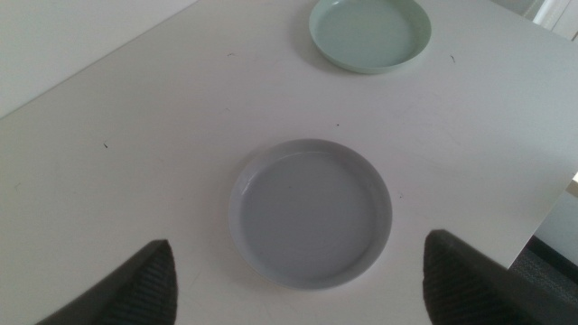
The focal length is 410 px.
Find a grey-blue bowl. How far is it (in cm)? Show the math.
Location: (310, 210)
Edge pixels: (228, 214), (392, 214)
Span in the image = 392 - 228 = 164 px
Real span ≈ 18.7 cm
Distance from the camera = focal length · real span / span in the image = 410 · 18.7 / 164 = 46.8 cm
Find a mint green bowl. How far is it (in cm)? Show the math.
Location: (369, 33)
Edge pixels: (312, 37), (430, 37)
Span in the image = 430 - 312 = 118 px
Real span ≈ 18.8 cm
Distance from the camera = focal length · real span / span in the image = 410 · 18.8 / 118 = 65.3 cm
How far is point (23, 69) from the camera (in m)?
0.542
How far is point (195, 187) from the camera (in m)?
0.522
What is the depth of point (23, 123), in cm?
58.0
